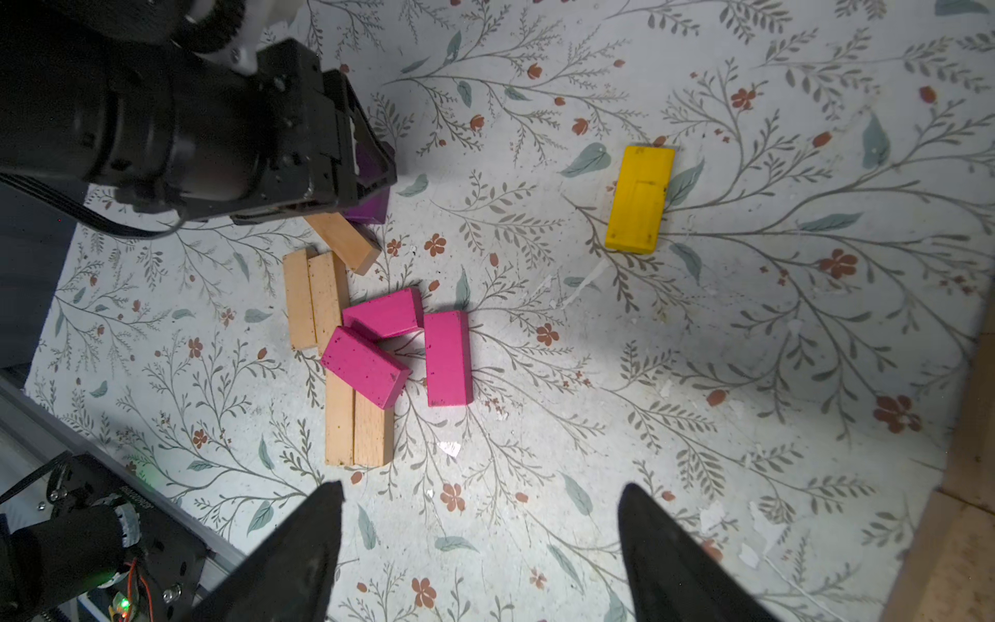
If a robot correctly reported which side of the lone block at (x=640, y=199) the slanted block at (x=349, y=243) is on, what did it report, left or right?
A: right
B: left
Answer: B
Reading the image from right to left, which do you come to first, the lone block at (x=640, y=199) or the slanted block at (x=349, y=243)?
A: the lone block
B: the slanted block
Answer: A
